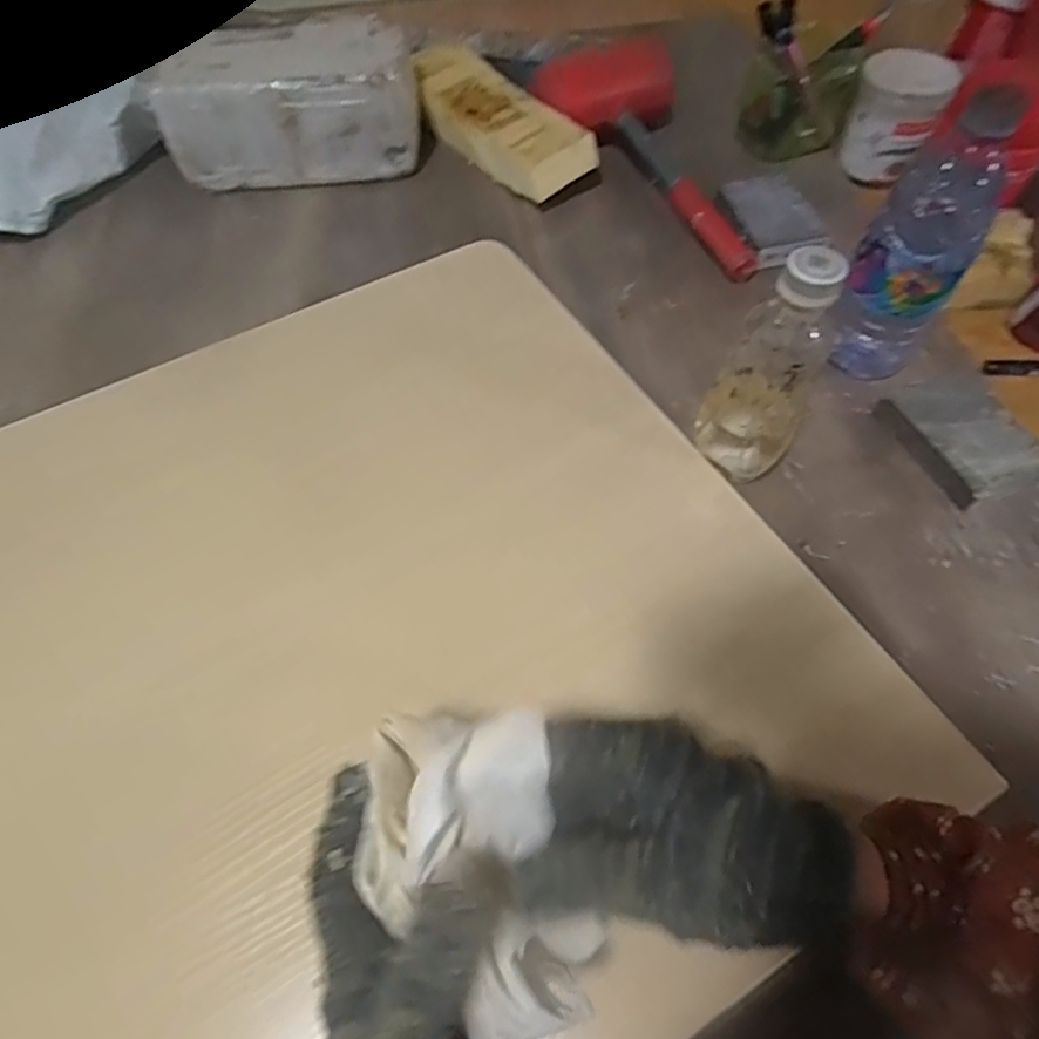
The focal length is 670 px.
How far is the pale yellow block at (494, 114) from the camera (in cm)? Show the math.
Edges: (413, 55), (588, 174)
True span: about 21.1 cm
Span in the image = sqrt((588 - 413)^2 + (174 - 55)^2) = 212 px
Depth = focal length * true span / span in the image = 670 * 21.1 / 212 = 66.7 cm
